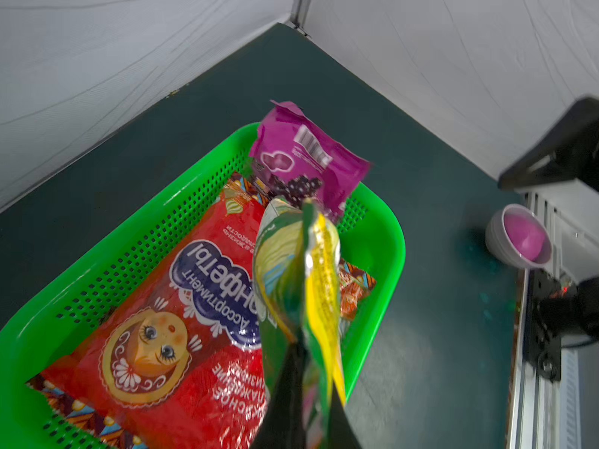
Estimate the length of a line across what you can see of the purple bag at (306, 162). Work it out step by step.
True span: about 11.9 cm
Edges: (258, 134), (353, 189)
Span in the image = sqrt((353 - 258)^2 + (189 - 134)^2) = 110 px
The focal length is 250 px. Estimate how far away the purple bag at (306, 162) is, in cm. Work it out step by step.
Depth = focal length * true span / span in the image = 250 * 11.9 / 110 = 27.0 cm
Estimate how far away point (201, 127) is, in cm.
41.3
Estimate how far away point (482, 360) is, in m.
0.408
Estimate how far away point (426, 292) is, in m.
0.425
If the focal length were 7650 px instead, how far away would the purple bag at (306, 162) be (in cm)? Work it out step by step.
Depth = focal length * true span / span in the image = 7650 * 11.9 / 110 = 827.6 cm
